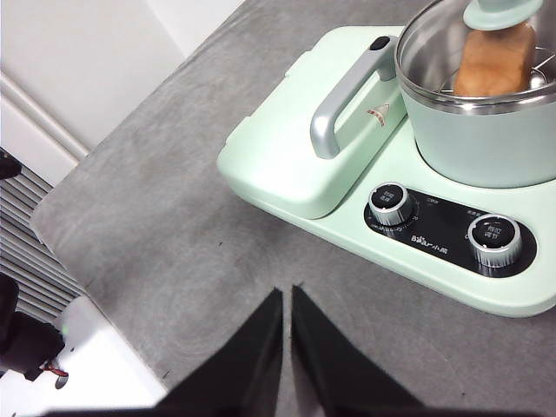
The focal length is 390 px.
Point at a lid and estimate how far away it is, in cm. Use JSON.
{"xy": [431, 43], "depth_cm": 31.4}
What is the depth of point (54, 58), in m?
1.295
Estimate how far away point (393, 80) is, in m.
0.385
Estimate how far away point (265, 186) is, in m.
0.390
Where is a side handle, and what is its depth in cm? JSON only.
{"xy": [377, 58], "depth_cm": 36.2}
